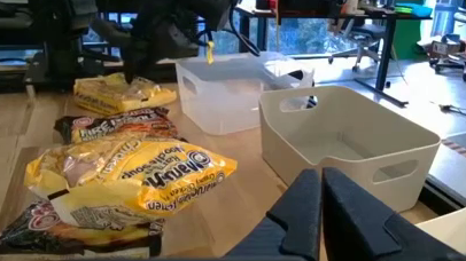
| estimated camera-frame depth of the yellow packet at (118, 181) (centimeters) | 27 |
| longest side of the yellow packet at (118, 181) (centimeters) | 15 |
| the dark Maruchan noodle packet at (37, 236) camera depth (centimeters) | 27 |
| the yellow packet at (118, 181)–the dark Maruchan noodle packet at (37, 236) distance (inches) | 3 |
